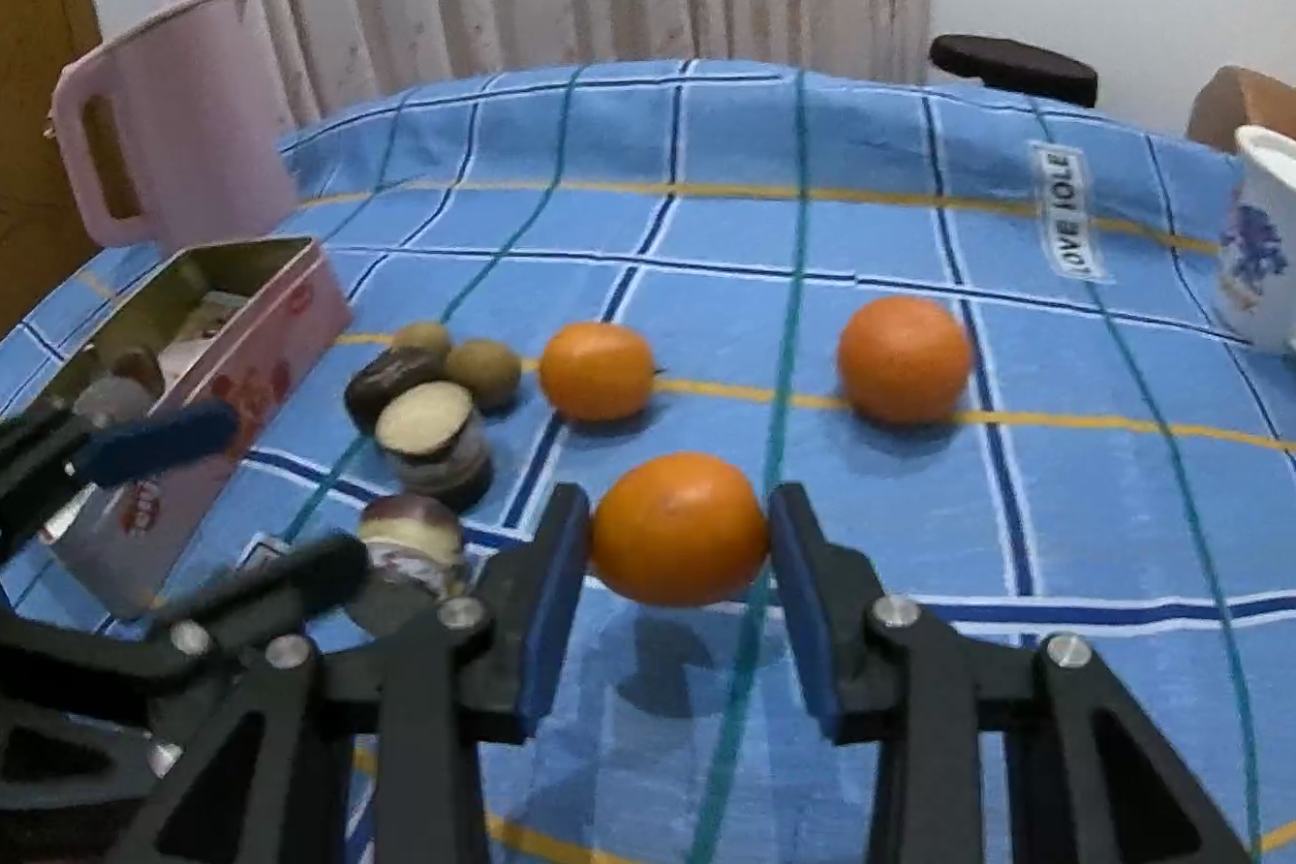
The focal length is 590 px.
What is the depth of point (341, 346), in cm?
25.6
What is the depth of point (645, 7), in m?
1.228
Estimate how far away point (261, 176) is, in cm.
38.2
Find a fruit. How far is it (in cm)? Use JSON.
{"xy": [678, 535], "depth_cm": 10.9}
